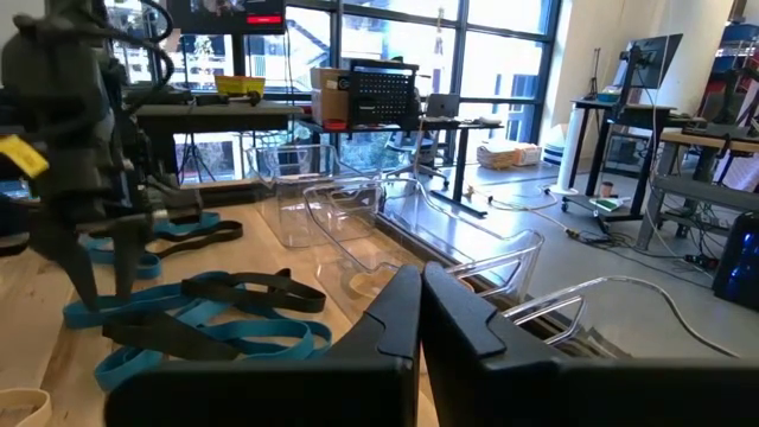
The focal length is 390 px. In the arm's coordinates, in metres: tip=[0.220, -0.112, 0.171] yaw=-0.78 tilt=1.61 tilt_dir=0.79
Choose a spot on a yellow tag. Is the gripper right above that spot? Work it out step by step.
Yellow tag: pixel (32, 158)
Where the gripper would land: below the picture
Error right in the picture ≈ -0.271 m
Error up in the picture ≈ 0.181 m
Picture right, in the arm's axes = (cos(yaw), sin(yaw)) = (cos(-0.78), sin(-0.78)) = (0.711, -0.703)
Picture up, in the arm's axes = (-sin(yaw), cos(yaw)) = (0.703, 0.711)
Move = error right × picture right + error up × picture up = -0.271 × (0.711, -0.703) + 0.181 × (0.703, 0.711) = (-0.065, 0.319) m
New position = tip + move = (0.220, -0.112) + (-0.065, 0.319) = (0.155, 0.207) m
Length of the move = √((-0.065)² + 0.319²) = 0.326 m
Lined up (within 0.02 m)? 0.326 ≥ 0.02, so no
